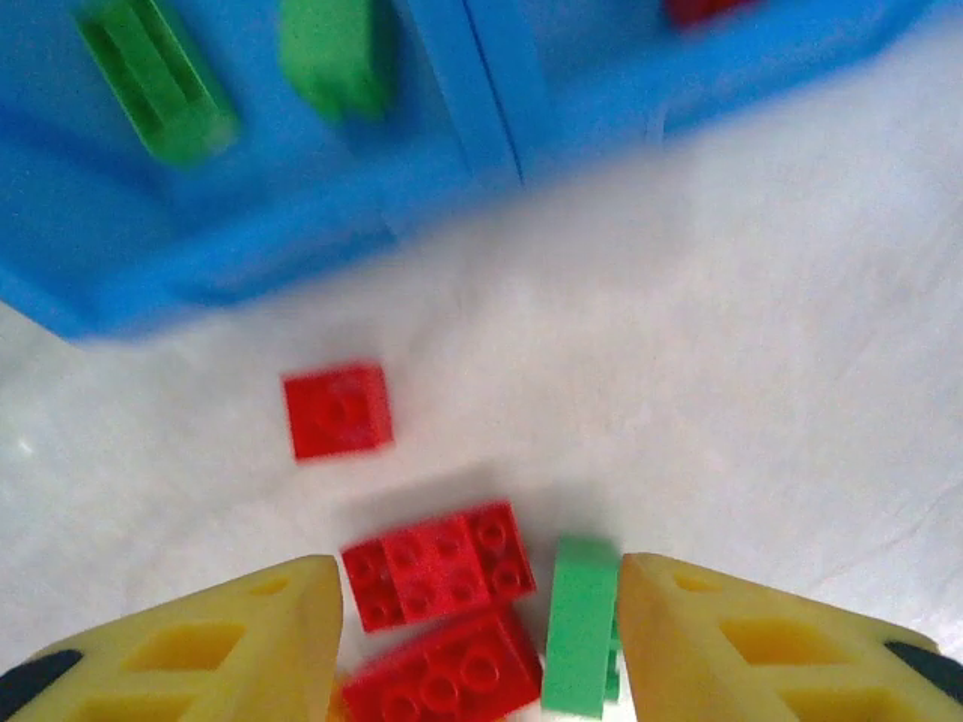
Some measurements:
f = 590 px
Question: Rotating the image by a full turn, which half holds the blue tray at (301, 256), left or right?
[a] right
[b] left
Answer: b

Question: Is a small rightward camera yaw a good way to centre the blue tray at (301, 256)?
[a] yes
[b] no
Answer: b

